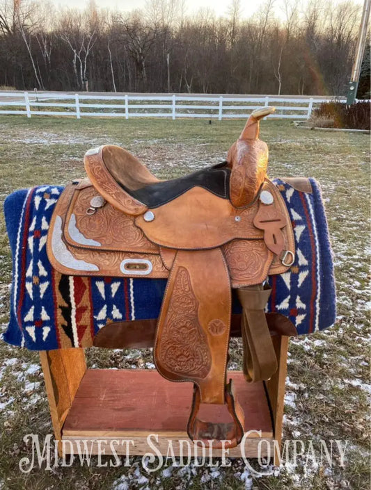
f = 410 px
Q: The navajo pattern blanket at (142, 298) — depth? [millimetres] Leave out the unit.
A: 1074
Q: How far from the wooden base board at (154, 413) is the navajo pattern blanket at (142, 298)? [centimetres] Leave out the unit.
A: 52.4
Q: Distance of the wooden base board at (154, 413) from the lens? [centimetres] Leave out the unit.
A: 137.9
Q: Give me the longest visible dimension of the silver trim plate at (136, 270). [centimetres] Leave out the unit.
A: 8.4
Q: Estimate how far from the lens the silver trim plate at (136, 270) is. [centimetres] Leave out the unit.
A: 105.1
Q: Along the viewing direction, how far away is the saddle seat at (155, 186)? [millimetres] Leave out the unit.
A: 1259
